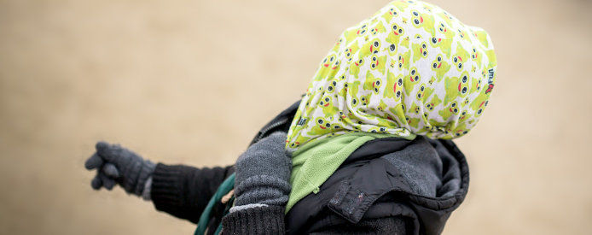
Determine the distance from the spot at pixel column 429, row 42 to the dark glove at column 264, row 173. Use cm. Number only.
29.2
Which has the lower depth value, the spot at pixel column 429, row 42 or the spot at pixel column 161, row 173?
spot at pixel column 429, row 42
What's the camera-distance offset of the spot at pixel column 108, row 161 beyond the dark glove at column 264, row 173, in cm? Number only.
22.6
Not the pixel distance, the real one: how far is the spot at pixel column 108, row 161 from the spot at pixel column 362, row 137, in cm? Number only.
47.0
From the camera, how far is the spot at pixel column 362, row 137, in cm? Number only.
85.1
